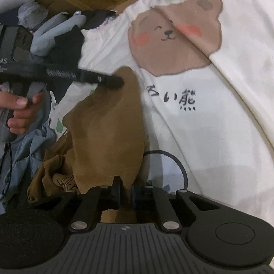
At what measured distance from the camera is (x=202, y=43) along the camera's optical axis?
15.4 centimetres

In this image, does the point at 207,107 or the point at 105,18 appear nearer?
the point at 207,107

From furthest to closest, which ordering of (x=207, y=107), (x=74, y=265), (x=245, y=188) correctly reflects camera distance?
(x=207, y=107), (x=245, y=188), (x=74, y=265)

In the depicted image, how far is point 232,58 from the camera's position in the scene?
126mm

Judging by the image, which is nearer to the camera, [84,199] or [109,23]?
[84,199]

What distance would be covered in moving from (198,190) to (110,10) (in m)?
0.538

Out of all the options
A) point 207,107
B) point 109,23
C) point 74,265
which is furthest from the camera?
point 109,23

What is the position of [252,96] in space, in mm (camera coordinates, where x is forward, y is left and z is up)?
(108, -102, 37)

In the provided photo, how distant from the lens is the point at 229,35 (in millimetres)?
129

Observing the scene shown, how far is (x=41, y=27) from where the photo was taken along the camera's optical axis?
42.4 centimetres

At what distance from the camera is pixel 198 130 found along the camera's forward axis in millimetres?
143

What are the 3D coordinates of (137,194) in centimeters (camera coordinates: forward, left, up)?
(9.8, -0.1, -3.7)

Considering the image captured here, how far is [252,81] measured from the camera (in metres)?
0.110

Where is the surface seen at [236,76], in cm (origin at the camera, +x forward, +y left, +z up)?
(12.1, -9.6, 5.8)

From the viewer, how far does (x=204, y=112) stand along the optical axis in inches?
5.58

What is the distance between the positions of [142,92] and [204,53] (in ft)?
0.316

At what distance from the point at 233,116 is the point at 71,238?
14.4 cm

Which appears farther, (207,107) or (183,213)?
(207,107)

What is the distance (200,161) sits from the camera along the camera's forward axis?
13.4cm

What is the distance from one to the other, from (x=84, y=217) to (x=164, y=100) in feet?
0.496

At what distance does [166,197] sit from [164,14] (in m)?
0.292

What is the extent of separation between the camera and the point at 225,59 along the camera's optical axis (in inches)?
5.16

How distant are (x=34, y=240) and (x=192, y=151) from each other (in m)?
0.137
